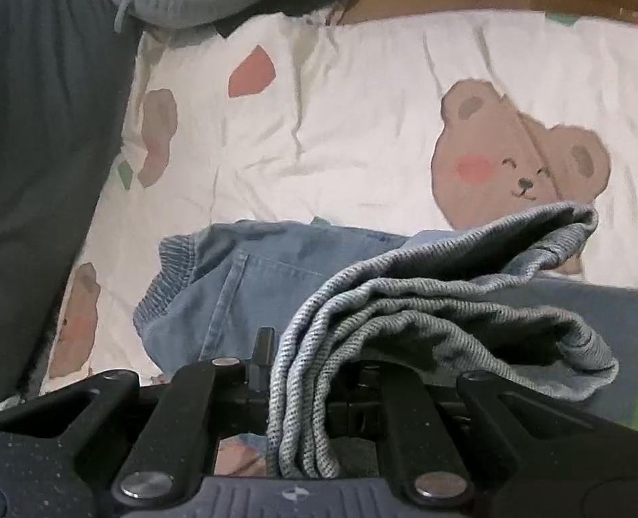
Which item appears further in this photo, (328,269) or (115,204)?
(115,204)

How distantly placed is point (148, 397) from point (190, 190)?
0.619m

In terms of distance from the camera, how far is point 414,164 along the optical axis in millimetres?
548

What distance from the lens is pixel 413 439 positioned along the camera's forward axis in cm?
7.1

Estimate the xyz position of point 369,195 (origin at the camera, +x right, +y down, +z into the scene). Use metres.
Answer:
(0.058, -0.072, 0.565)

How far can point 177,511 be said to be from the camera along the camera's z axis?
53 millimetres

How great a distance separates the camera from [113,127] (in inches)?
28.93

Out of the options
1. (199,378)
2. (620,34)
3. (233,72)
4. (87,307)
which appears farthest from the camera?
(87,307)

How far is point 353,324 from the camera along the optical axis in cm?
10.3

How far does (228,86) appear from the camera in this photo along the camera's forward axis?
0.645 meters

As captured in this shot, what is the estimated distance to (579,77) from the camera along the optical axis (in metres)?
0.477

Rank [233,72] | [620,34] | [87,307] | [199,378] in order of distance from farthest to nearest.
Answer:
[87,307] > [233,72] > [620,34] > [199,378]

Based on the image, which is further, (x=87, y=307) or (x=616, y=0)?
(x=87, y=307)

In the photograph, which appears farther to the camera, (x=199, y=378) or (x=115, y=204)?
(x=115, y=204)

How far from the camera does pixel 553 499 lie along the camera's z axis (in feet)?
0.174

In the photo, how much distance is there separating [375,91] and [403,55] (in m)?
0.061

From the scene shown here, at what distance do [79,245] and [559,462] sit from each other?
0.841m

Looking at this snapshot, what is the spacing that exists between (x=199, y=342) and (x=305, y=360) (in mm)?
496

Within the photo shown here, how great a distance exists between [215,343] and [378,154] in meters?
0.289

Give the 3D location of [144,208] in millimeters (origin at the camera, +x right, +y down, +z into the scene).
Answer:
(-262, -74, 719)

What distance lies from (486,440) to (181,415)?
4.9cm

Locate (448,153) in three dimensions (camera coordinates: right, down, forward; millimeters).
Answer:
(143, -115, 531)

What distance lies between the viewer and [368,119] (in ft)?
1.919
